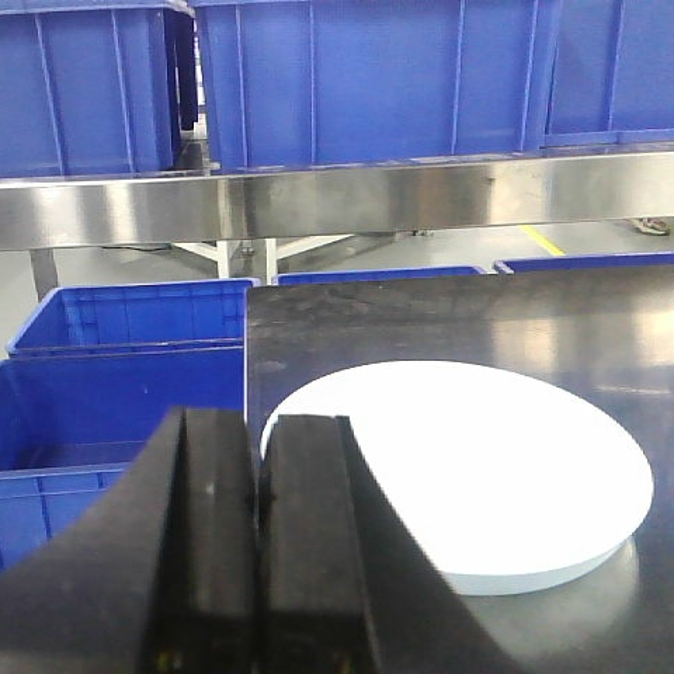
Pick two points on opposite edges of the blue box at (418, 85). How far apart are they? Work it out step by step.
True size ~ 32.0 cm
Edge pixels: (205, 85), (549, 85)
Size in pixels = 549 - 205 = 344 px
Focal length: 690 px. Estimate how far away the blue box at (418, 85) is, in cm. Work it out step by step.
Depth = focal length * true size / size in pixels = 690 * 32.0 / 344 = 64.2 cm
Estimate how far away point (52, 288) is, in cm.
142.6
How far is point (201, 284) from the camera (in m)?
1.446
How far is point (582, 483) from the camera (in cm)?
34.2
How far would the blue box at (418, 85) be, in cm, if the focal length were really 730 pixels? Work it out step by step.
Depth = focal length * true size / size in pixels = 730 * 32.0 / 344 = 67.9 cm
